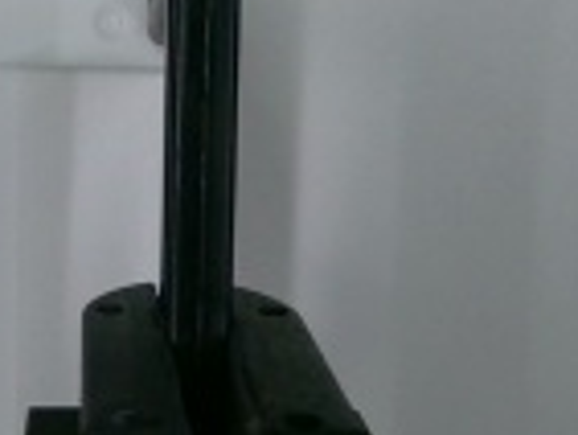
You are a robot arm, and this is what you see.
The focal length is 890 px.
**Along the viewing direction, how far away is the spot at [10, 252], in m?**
0.282

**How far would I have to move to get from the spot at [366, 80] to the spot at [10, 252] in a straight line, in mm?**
135

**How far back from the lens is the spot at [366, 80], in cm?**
32.1

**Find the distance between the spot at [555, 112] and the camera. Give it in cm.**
34.3

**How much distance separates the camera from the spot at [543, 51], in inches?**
13.4

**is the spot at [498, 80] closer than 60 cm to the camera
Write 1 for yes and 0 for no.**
1

